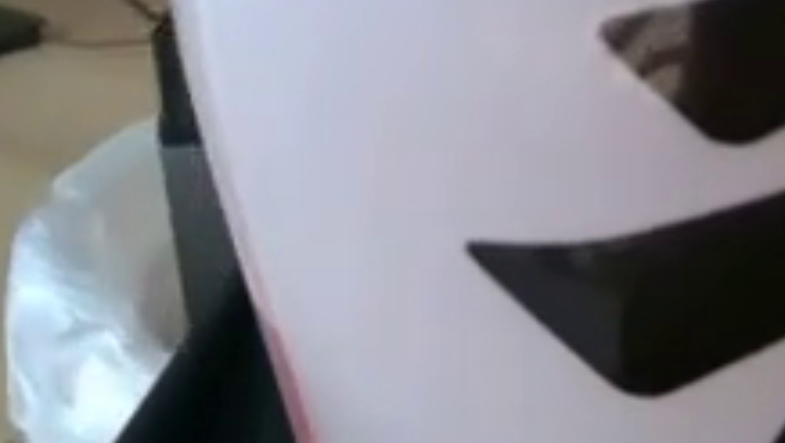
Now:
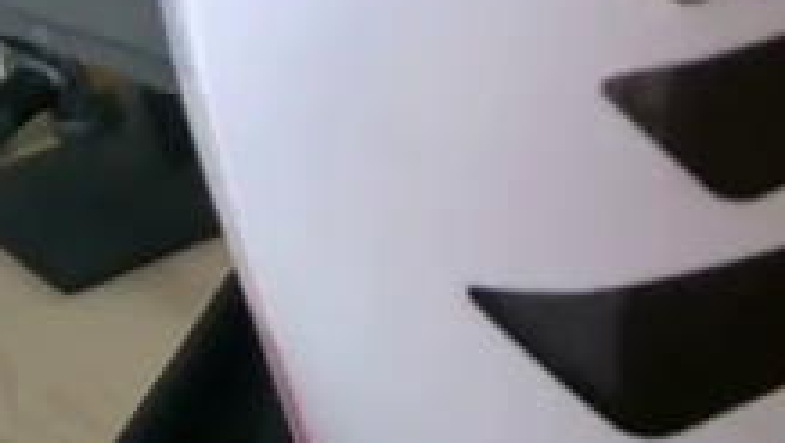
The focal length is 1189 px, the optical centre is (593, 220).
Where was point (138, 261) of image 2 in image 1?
out of view
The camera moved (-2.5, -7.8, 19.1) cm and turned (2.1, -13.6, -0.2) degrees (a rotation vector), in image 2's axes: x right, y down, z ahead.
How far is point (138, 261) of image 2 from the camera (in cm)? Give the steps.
Match in image 1: out of view, so can't triangulate
Depth ≈ 66.1 cm
